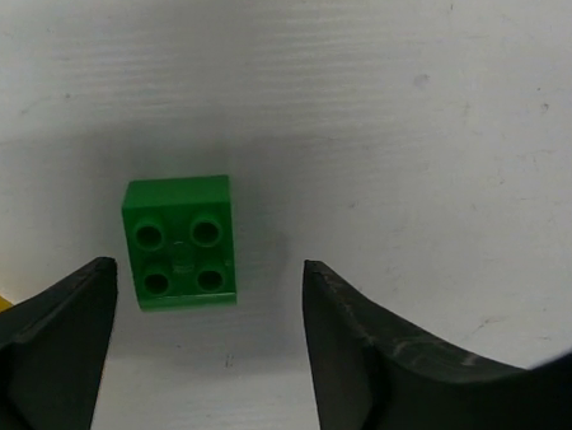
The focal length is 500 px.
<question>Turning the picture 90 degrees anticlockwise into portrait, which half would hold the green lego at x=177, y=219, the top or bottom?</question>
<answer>Bottom.</answer>
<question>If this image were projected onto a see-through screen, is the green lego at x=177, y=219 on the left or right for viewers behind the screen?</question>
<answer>Right.</answer>
